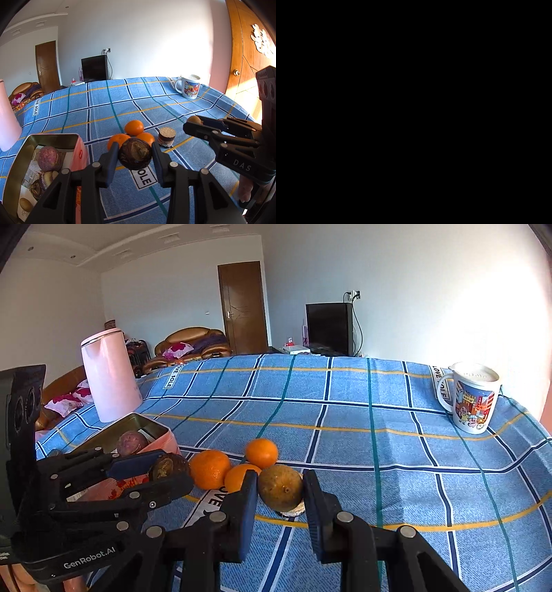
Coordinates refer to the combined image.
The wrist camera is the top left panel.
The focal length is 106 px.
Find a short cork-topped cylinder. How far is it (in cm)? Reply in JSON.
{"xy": [167, 139], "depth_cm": 18.5}
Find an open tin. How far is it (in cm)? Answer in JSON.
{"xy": [52, 137], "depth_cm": 16.0}
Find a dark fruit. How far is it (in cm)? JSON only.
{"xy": [135, 154], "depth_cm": 10.4}
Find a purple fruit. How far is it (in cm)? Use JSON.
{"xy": [49, 158], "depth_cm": 11.5}
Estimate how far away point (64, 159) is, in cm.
16.0
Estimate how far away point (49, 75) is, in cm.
272.4
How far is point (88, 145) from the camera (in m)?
0.20
